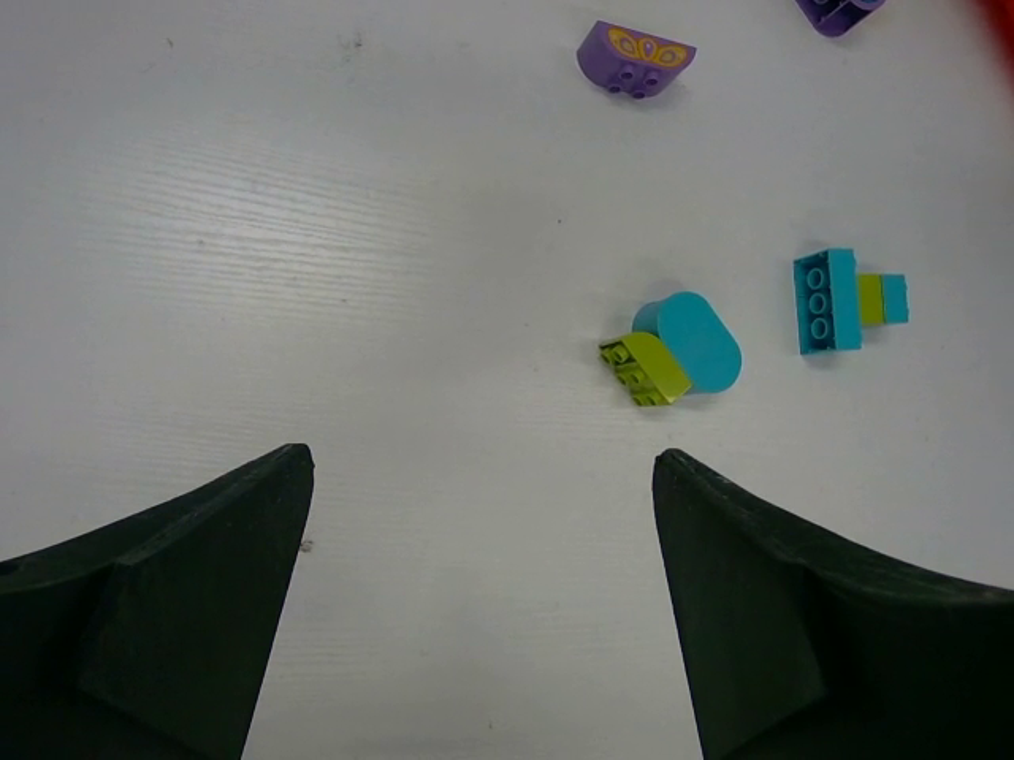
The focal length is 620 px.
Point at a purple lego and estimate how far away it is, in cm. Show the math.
Position in the image: (639, 64)
Edge pixels: (580, 49), (676, 76)
Apparent span = √((676 − 580)² + (76 − 49)²) = 100 px
Actual span ≈ 5.8 cm
Depth = focal length × actual span ÷ apparent span = 620 × 5.8 ÷ 100 = 36.0 cm
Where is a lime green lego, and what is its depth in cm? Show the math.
Position in the image: (639, 357)
Edge pixels: (623, 337), (671, 402)
Apparent span = √((671 − 623)² + (402 − 337)²) = 81 px
Actual span ≈ 4.5 cm
Depth = focal length × actual span ÷ apparent span = 620 × 4.5 ÷ 81 = 34.4 cm
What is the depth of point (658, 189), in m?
0.382
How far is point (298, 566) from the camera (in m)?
0.316
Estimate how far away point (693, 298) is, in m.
0.348
